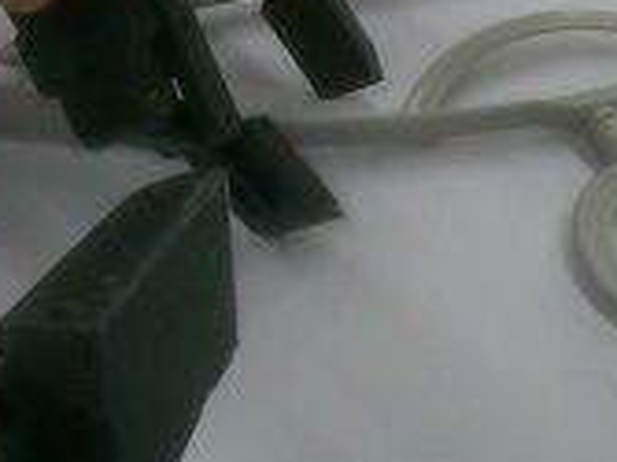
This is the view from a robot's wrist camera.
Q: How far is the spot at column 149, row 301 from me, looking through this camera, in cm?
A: 7.9 cm
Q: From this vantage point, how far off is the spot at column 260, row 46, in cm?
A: 28.8 cm
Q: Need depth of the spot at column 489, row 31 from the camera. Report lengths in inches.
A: 11.0 in
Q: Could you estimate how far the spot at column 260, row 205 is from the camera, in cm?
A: 21.1 cm
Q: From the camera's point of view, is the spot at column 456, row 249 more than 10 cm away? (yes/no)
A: yes
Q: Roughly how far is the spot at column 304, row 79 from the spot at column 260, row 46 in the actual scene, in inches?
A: 1.0 in
